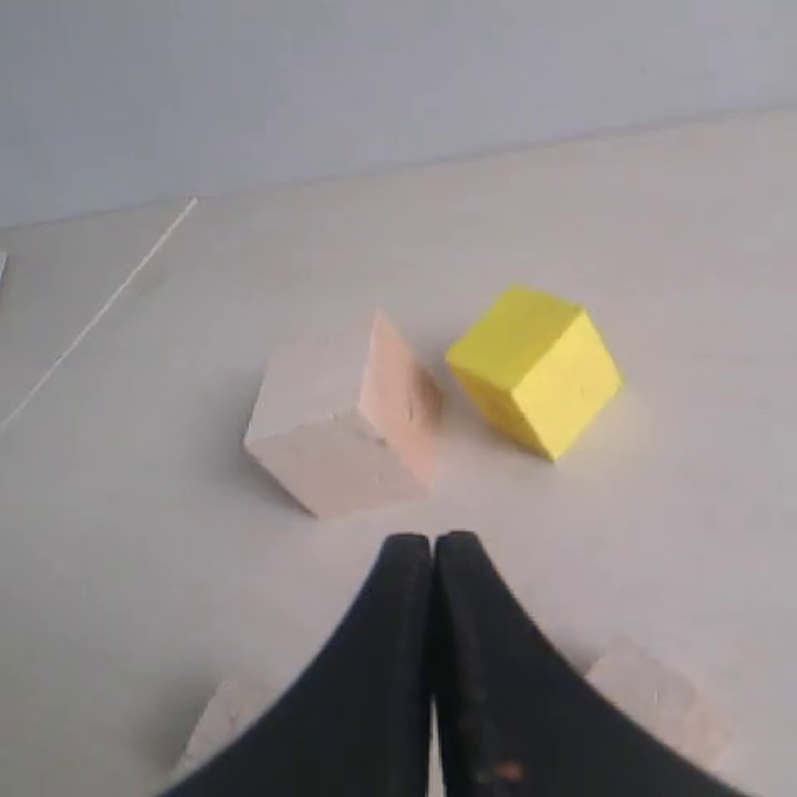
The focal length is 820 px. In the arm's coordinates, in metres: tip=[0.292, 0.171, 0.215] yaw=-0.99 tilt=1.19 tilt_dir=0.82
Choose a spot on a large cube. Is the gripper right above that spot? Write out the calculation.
Large cube: at (346, 417)
Going straight down, the gripper lands: below the picture
Offset right in the picture ≈ -0.146 m
Offset up in the picture ≈ 0.227 m
Picture right, in the arm's axes = (cos(yaw), sin(yaw)) = (cos(-0.99), sin(-0.99)) = (0.549, -0.836)
Picture up, in the arm's axes = (-sin(yaw), cos(yaw)) = (0.836, 0.549)
Move = offset right · picture right + offset up · picture up = -0.146 · (0.549, -0.836) + 0.227 · (0.836, 0.549) = (0.110, 0.247) m
Target = tip + move = (0.292, 0.171) + (0.110, 0.247) = (0.402, 0.418) m
Length of the move = √(0.110² + 0.247²) = 0.270 m
Lined up (within 0.02 m)? 0.270 ≥ 0.02, so no
